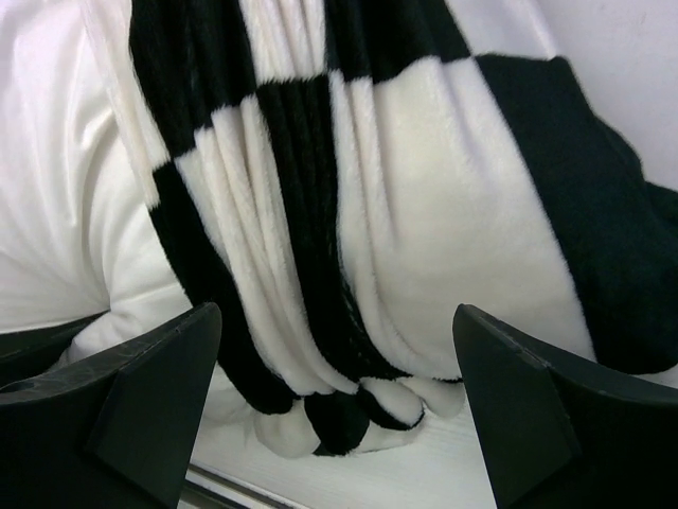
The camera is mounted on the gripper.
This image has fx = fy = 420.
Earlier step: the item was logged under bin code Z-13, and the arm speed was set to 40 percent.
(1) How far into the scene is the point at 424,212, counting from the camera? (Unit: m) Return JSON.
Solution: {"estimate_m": 0.162}
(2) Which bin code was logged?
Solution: Bin code Z-13
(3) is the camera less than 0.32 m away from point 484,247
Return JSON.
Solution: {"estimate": true}
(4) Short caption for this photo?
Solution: Checkered plush cloth below an open gripper
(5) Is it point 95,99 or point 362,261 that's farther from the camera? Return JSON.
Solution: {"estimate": "point 95,99"}
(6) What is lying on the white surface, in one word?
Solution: Cloth
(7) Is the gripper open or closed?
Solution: The gripper is open.
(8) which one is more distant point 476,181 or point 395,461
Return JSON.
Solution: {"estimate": "point 395,461"}
